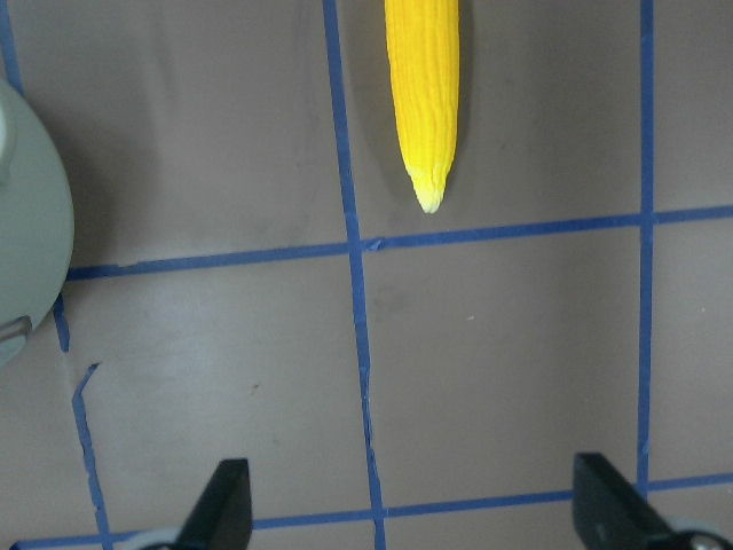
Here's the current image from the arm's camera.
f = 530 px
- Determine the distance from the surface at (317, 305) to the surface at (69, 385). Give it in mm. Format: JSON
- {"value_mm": 221}
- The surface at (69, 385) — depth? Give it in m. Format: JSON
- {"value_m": 0.443}
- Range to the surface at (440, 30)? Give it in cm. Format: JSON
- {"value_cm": 35.3}
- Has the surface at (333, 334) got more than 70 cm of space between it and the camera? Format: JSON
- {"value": false}
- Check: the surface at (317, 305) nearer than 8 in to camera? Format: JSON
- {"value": false}
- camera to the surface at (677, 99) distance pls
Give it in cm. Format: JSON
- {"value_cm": 40.6}
